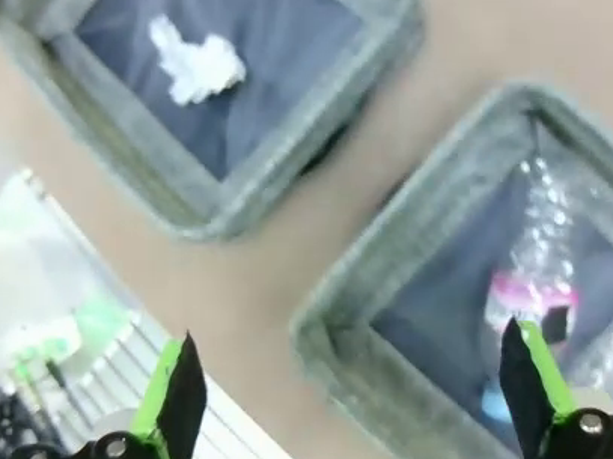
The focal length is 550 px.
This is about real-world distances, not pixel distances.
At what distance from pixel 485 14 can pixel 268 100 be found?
0.561ft

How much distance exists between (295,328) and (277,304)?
8.7 cm

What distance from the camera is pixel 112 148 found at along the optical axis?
0.386 m

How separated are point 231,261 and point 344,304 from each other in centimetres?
9.5

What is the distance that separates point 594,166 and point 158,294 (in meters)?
0.333

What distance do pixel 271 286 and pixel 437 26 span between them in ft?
0.739

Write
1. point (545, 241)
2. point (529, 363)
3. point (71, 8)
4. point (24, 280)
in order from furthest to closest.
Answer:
point (24, 280) > point (71, 8) > point (545, 241) > point (529, 363)

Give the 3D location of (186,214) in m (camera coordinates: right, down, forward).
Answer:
(-0.086, -0.010, 0.389)

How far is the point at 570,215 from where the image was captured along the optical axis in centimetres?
30.4

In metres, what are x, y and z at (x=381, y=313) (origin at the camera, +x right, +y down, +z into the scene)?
(0.052, 0.059, 0.380)

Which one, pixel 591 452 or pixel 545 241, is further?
pixel 545 241

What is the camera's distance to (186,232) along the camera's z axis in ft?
1.081

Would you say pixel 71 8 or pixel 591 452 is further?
pixel 71 8

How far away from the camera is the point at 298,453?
0.406 m

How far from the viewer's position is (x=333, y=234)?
0.393 m

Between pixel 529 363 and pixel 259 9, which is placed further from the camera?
pixel 259 9

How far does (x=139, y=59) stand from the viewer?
424mm

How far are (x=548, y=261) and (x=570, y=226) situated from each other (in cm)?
2.5

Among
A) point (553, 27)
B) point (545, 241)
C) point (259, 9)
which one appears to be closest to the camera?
point (545, 241)

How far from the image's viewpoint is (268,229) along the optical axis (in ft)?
1.329

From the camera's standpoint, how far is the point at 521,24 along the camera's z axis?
0.355m

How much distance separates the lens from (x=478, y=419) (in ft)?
1.201

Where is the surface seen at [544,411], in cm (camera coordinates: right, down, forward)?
(4.8, 3.7, 10.1)
